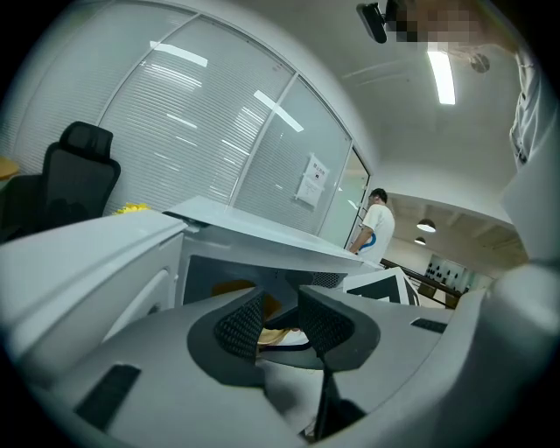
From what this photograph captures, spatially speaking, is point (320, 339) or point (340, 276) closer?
point (320, 339)

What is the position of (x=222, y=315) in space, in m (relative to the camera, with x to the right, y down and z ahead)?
(-0.032, 0.052, 0.062)

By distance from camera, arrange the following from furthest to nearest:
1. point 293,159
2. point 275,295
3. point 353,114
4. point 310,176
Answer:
point 353,114 → point 310,176 → point 293,159 → point 275,295

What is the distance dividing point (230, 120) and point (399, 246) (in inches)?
188.37

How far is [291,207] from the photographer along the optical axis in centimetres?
120.8

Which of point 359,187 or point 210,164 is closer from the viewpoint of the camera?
point 210,164

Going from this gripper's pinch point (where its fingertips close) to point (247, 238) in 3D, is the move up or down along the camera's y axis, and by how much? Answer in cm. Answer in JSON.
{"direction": "up", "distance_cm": 3.8}

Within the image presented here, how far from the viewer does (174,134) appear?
0.572 meters

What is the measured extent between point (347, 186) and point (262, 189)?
134.7 centimetres

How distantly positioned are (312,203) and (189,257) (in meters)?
1.332

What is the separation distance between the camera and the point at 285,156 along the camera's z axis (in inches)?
40.60

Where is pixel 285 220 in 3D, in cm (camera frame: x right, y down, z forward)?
(5.2, -1.8, 121.0)

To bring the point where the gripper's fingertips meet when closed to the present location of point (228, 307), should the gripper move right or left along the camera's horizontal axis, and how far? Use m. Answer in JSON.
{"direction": "left", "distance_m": 0.040}

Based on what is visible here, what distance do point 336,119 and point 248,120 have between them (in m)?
1.097

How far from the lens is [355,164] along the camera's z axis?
1729mm

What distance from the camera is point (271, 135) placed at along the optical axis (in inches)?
36.01

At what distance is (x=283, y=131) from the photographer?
958mm

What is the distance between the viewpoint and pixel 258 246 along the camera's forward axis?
13.3 cm

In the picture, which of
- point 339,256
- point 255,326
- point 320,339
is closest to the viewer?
point 320,339

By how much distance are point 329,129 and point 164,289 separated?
5.586 ft

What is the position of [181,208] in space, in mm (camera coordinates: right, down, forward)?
(-96, -14, 111)

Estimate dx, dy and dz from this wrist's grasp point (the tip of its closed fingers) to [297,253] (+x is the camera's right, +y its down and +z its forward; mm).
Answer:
(13, -16, 49)

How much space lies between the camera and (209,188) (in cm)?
79.0

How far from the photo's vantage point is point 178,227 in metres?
0.073

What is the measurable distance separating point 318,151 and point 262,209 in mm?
834

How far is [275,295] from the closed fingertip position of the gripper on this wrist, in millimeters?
309

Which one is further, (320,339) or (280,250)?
(280,250)
